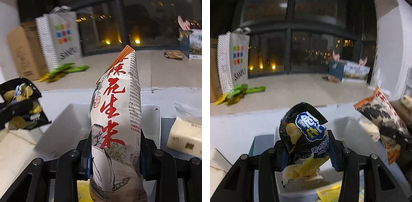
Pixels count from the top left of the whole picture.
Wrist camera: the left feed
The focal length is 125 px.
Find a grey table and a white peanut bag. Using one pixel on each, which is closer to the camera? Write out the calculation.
Grey table: at (174, 152), depth ≈ 30.2 cm
White peanut bag: at (117, 129), depth ≈ 8.3 cm
Comparison: 8.3 < 30.2
Closer to the camera: white peanut bag
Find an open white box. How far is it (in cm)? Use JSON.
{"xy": [56, 131], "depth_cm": 33.1}
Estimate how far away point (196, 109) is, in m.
0.234
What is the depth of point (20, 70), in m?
0.678
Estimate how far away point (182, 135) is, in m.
0.268
